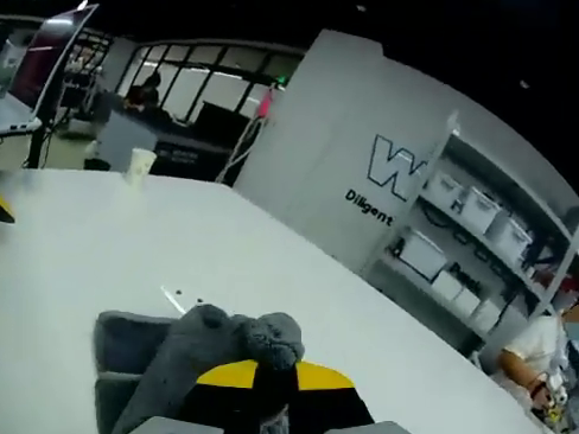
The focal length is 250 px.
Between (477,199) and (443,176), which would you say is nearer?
(477,199)

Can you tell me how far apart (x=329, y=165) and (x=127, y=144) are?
2.005m

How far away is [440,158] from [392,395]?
2.349m

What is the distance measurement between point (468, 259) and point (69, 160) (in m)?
4.428

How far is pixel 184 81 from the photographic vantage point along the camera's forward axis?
159.96 inches

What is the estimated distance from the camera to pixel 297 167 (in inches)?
101.48

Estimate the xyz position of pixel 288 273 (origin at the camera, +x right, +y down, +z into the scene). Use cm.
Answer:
(0.0, 13.1, 57.4)

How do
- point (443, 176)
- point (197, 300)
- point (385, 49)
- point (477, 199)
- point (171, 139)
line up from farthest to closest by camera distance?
point (385, 49), point (171, 139), point (443, 176), point (477, 199), point (197, 300)

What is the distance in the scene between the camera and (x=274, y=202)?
2661 millimetres

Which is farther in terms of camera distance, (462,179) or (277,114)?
(277,114)

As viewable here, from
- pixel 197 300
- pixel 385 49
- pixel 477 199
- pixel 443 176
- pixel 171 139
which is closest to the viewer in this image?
pixel 197 300

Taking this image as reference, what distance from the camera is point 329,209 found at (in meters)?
2.553

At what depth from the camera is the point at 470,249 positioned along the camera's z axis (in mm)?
1989

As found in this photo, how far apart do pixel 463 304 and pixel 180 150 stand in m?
2.849

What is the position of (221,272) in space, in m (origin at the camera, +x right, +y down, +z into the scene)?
(-0.123, 0.099, 0.435)

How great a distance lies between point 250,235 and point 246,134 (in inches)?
84.17

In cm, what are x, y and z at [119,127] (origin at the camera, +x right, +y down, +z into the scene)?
(-168.2, -97.6, 200.8)

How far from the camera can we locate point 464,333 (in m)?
1.812

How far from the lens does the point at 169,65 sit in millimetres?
4268

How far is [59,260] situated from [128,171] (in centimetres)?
40.6

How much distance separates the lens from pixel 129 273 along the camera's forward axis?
0.983ft

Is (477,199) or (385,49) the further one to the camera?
(385,49)

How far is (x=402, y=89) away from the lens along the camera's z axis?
2207 mm
